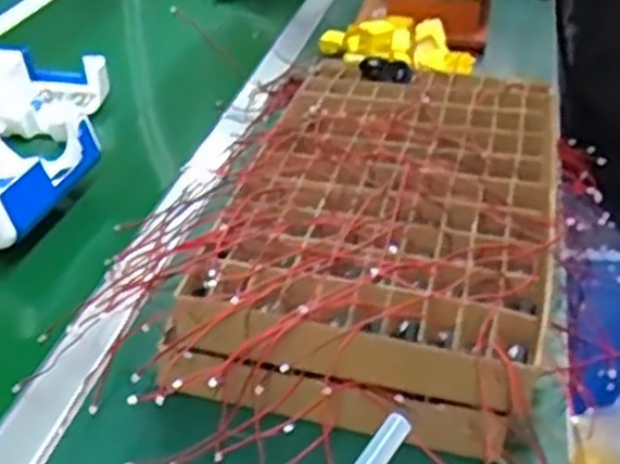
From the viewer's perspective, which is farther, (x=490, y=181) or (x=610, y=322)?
(x=610, y=322)

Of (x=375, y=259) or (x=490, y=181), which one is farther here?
(x=490, y=181)

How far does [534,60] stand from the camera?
132.0 cm

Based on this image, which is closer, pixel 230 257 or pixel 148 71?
pixel 230 257

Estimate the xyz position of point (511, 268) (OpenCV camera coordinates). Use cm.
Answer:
(14.3, 2.6, 60.4)

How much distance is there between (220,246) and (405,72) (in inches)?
13.91

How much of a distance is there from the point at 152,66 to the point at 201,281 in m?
1.334

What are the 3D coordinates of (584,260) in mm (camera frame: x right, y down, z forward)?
(354, 37, 1106)

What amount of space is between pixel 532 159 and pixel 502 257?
0.525 feet

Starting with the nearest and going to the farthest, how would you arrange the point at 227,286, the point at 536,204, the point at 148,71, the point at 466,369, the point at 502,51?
1. the point at 466,369
2. the point at 227,286
3. the point at 536,204
4. the point at 502,51
5. the point at 148,71

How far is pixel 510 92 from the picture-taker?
0.853 meters

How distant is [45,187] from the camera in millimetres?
774

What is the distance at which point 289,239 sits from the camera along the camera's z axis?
63.1 cm

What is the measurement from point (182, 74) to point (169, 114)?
95mm

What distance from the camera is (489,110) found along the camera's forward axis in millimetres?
817

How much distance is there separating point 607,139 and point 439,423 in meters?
0.834

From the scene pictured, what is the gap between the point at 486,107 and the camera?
823 mm

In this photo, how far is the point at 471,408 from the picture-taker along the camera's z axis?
1.804ft

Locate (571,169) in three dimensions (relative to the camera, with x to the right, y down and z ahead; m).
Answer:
(0.295, -0.070, 0.968)

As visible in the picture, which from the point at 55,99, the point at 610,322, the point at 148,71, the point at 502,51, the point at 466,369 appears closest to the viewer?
the point at 466,369

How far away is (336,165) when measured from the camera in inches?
28.07

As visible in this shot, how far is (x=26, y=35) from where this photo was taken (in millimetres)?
1615

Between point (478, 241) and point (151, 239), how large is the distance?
10.62 inches
